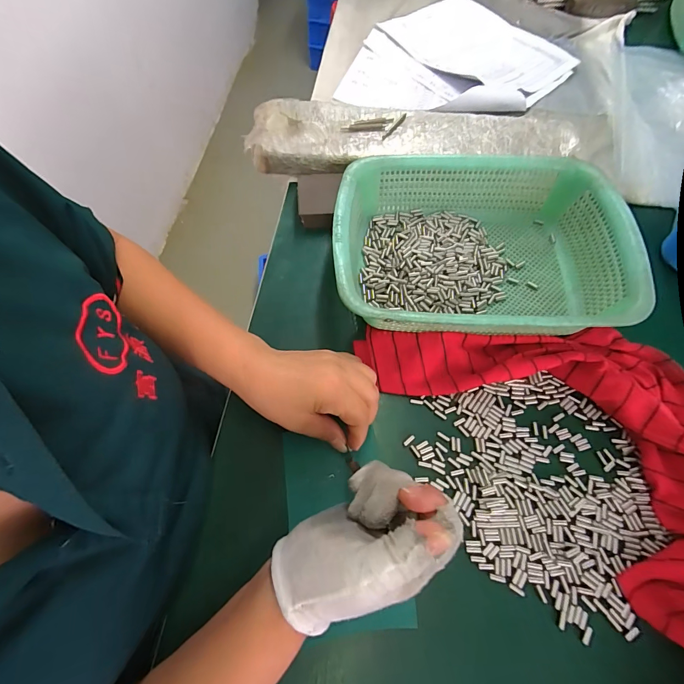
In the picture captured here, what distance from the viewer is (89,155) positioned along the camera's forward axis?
129.5 centimetres

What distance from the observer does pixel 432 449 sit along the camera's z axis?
347 mm

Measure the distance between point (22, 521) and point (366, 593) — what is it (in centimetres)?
17.2

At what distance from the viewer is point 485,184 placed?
43.1 centimetres

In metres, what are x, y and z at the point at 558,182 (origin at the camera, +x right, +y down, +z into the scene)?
(0.255, -0.188, 0.417)

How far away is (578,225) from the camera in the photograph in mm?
415

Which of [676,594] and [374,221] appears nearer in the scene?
[676,594]

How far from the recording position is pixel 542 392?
372mm

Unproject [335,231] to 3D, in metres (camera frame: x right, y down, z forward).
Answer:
(-0.006, -0.113, 0.363)

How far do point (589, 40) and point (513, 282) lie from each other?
0.576 metres

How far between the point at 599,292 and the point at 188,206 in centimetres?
147.4

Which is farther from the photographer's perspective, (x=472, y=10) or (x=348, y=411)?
(x=472, y=10)

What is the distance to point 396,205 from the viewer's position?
17.96 inches

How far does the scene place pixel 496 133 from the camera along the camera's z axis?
0.488 m

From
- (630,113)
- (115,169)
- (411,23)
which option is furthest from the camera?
(115,169)

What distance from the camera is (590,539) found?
12.42 inches

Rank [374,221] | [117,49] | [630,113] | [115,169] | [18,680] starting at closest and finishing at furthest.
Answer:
[18,680]
[374,221]
[630,113]
[117,49]
[115,169]

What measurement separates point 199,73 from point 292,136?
1265 mm

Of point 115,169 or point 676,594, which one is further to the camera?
point 115,169

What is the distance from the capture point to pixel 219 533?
317mm

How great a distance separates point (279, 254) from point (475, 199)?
0.845 feet

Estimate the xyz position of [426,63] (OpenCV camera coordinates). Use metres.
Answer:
(0.145, -0.477, 0.606)

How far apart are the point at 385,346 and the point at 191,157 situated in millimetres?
1485
